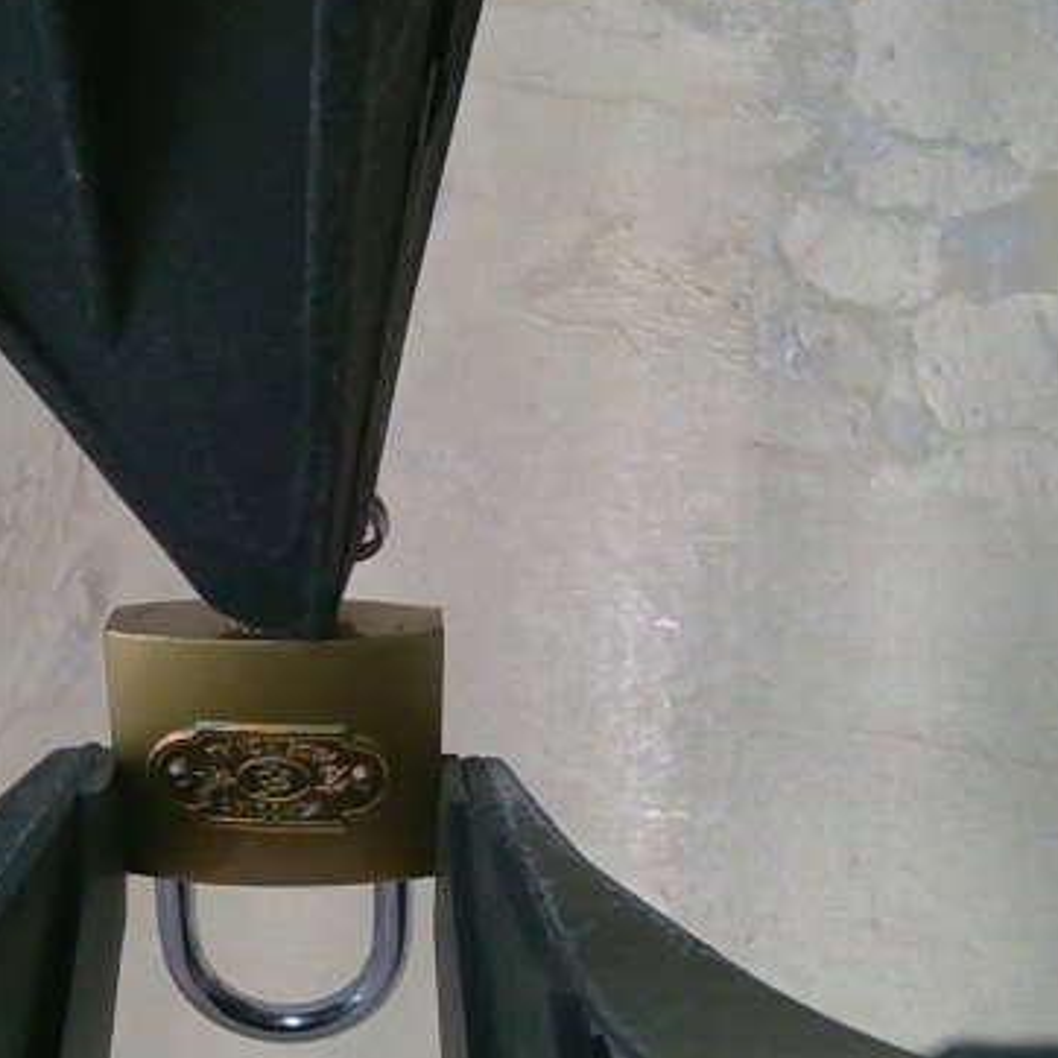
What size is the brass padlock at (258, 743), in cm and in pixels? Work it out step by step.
True span ≈ 3.5 cm
Endpoints: (115, 743), (439, 743)
Apparent span = 439 - 115 = 324 px
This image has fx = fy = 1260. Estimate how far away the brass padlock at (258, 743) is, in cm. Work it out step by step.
Distance from the camera = focal length * true span / apparent span = 1260 * 3.5 / 324 = 13.6 cm
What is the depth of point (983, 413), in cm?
26.7
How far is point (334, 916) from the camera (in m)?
0.356
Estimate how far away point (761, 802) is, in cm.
26.4
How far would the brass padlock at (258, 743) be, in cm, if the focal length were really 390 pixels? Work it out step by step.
Distance from the camera = focal length * true span / apparent span = 390 * 3.5 / 324 = 4.2 cm
